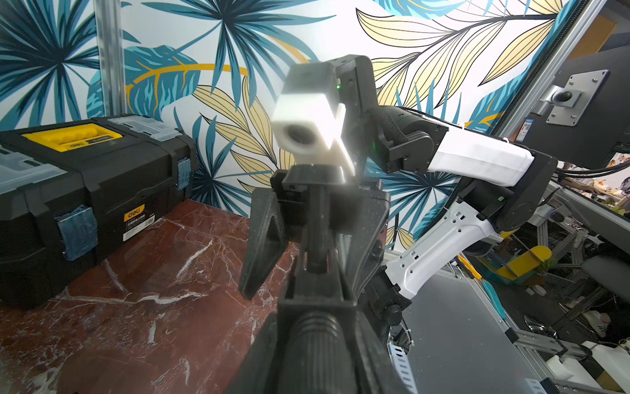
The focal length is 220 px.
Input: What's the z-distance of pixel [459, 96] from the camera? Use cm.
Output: 57.8 centimeters
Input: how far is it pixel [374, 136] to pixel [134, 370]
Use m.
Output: 0.458 meters
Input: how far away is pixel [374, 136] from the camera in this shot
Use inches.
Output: 9.8 inches
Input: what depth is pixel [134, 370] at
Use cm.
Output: 32.4 centimeters
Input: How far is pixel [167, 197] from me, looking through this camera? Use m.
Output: 0.556 meters
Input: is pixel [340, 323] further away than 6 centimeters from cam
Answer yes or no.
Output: yes
